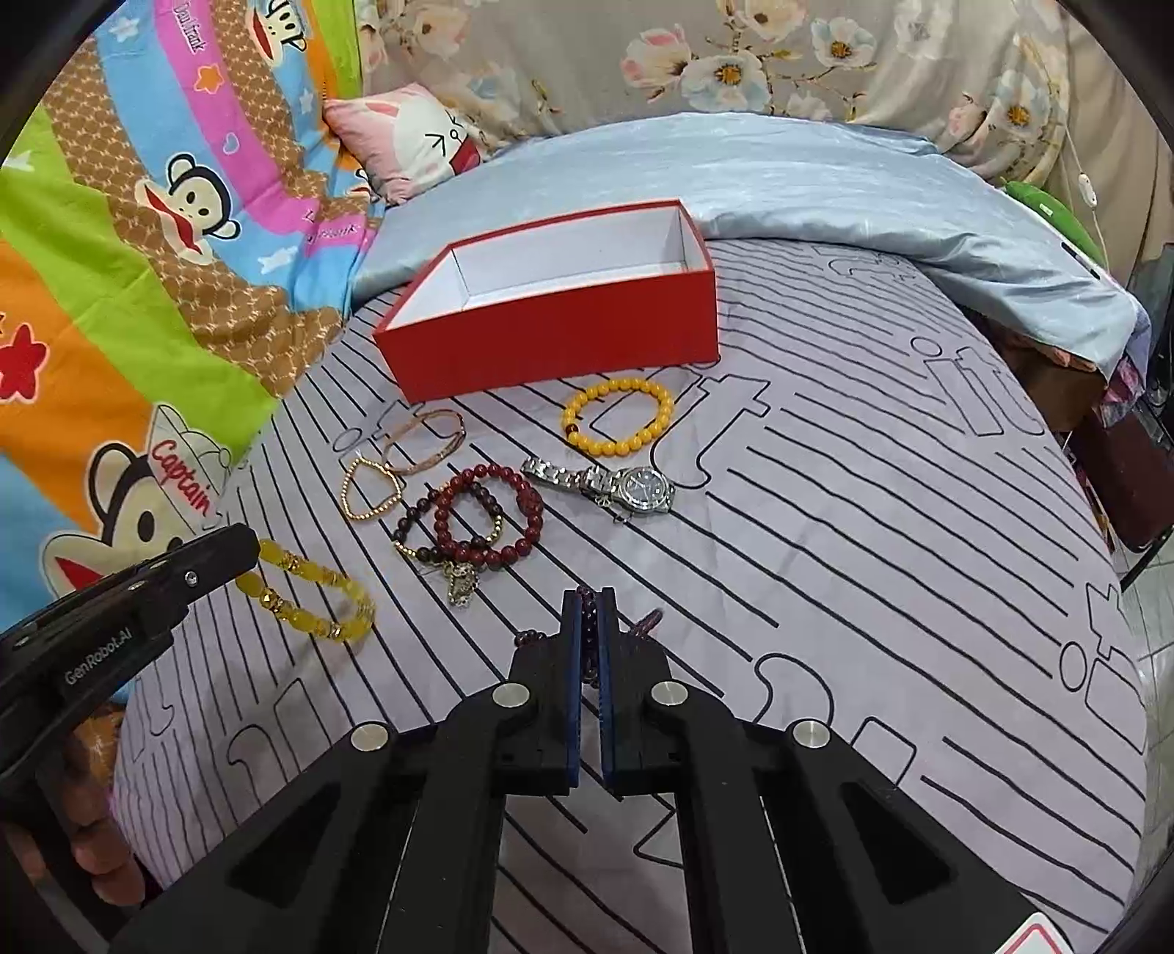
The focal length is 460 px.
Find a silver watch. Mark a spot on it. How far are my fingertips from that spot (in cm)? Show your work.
Where the fingertips would meet: pixel (593, 619), depth ≈ 12.9 cm
Silver watch: pixel (637, 488), depth ≈ 22.2 cm
Forward = object depth - fingertip depth = 22.2 - 12.9 = 9.3 cm
Right of the fingertips ≈ 2.2 cm
Down from the fingertips ≈ -3.9 cm
Total distance = √(forward² + right² + down²) = √(9.3² + 2.2² + (-3.9)²) = 10.3 cm
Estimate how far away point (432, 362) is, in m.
0.290
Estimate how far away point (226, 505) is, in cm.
30.1
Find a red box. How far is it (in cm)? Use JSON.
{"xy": [605, 289], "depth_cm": 24.3}
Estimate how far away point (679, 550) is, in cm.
20.3
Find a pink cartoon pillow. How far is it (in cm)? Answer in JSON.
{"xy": [409, 144], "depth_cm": 73.6}
